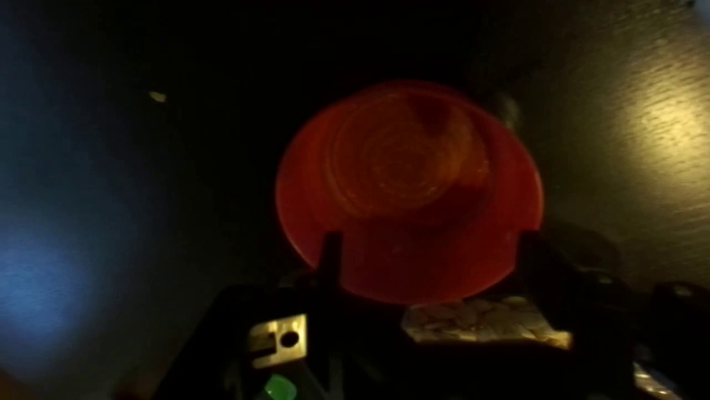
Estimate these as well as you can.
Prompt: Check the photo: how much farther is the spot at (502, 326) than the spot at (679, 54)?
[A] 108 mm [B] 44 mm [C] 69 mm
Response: C

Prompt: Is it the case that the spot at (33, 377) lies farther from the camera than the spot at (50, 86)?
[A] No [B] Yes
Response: B

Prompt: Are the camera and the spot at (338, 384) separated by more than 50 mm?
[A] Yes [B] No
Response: A

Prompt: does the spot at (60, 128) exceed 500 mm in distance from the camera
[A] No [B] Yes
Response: A

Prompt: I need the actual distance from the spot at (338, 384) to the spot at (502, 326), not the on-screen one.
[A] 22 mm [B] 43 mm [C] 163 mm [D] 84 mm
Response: C

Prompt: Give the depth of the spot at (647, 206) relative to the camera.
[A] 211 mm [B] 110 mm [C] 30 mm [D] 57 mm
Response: A

